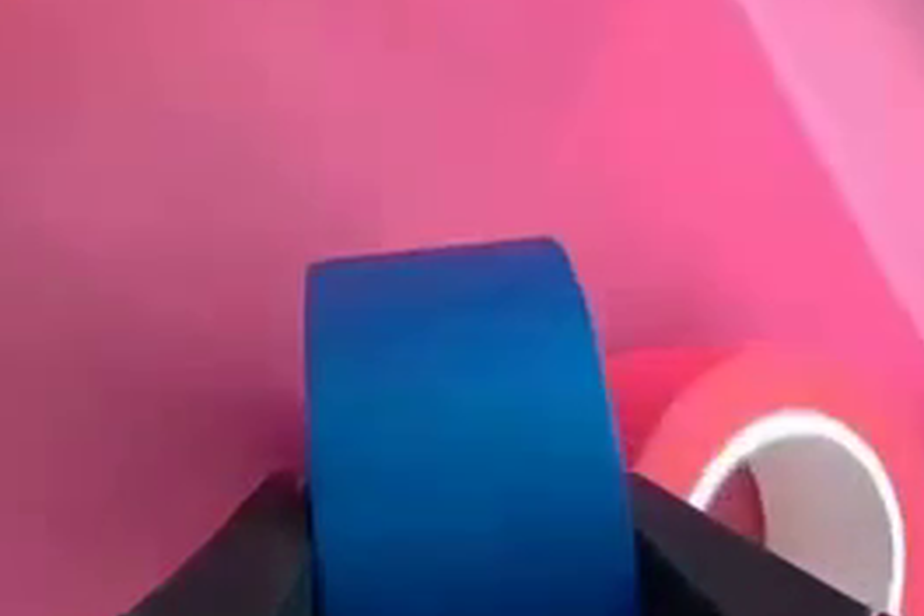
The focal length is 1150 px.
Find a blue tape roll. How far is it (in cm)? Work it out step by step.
Position in the image: (470, 505)
Endpoints: (321, 570), (631, 540)
Apparent size = √((631 − 321)² + (570 − 540)²) = 311 px
Actual size ≈ 2.4 cm
Depth = focal length × actual size ÷ apparent size = 1150 × 2.4 ÷ 311 = 8.9 cm
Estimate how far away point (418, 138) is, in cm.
15.6
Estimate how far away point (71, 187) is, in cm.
13.5
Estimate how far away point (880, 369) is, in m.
0.193
